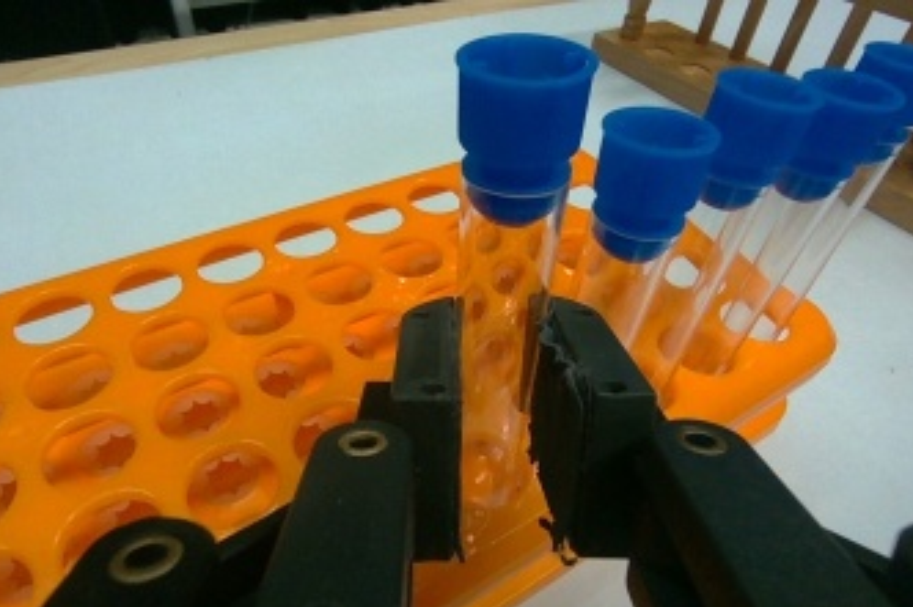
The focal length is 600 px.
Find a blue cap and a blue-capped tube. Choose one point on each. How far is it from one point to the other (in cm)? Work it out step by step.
Blue cap: pixel (672, 135), depth ≈ 7.4 cm
Blue-capped tube: pixel (499, 270), depth ≈ 7.9 cm
Offset across the image ≈ 2.7 cm
Depth offset = 7.9 - 7.4 = 0.5 cm
Total distance = √(offset across the image² + depth offset²) = √(2.7² + 0.5²) = 2.7 cm
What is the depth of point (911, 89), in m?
0.108
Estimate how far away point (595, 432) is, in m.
0.075
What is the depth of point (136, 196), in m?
0.273
